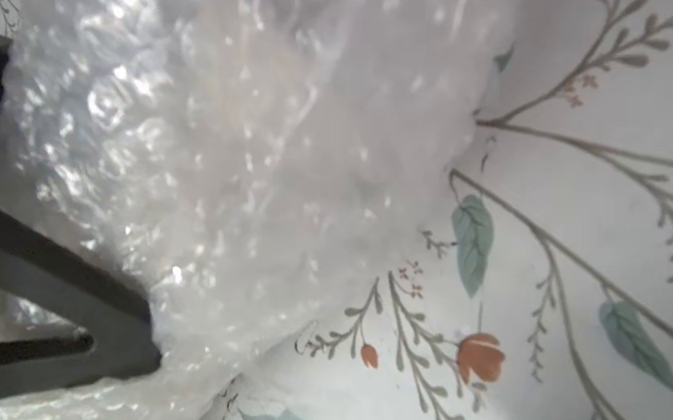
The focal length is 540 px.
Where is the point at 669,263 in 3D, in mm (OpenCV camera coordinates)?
(68, 11, 113)

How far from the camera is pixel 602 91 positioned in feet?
0.413

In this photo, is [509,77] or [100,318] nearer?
[100,318]

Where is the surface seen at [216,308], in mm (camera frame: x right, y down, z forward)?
(-27, 21, 116)

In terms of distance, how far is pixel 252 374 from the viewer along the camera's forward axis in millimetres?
168

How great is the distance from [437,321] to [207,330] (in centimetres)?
5.8

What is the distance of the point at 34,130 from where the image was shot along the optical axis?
4.35 inches

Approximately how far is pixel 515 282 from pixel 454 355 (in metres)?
0.023

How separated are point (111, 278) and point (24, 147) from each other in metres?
0.031

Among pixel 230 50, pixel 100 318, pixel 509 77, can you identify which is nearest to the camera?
pixel 230 50

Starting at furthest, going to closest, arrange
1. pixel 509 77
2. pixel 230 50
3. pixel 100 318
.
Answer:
pixel 509 77 → pixel 100 318 → pixel 230 50

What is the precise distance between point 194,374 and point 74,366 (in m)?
0.029

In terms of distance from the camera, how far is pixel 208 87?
0.312 ft

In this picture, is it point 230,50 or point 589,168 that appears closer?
point 230,50

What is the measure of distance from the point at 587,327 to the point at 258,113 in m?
0.083

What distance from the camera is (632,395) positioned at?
112mm

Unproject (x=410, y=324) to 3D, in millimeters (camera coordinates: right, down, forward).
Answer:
(19, 29, 142)

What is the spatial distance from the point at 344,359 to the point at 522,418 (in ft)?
0.163

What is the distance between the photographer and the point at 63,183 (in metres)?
0.110

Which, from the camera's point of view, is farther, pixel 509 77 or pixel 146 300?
pixel 509 77

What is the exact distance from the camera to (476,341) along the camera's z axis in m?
0.132

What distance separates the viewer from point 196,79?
94 mm

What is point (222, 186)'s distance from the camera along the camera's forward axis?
0.103 m
